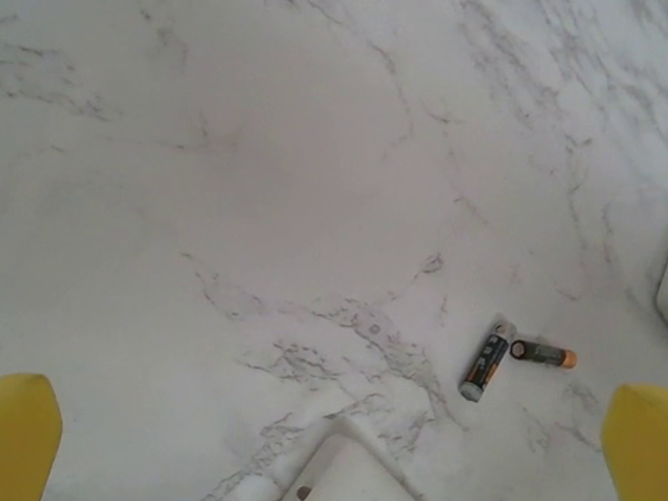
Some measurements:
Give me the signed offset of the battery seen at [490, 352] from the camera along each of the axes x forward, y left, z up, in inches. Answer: (10.1, -3.0, -2.1)
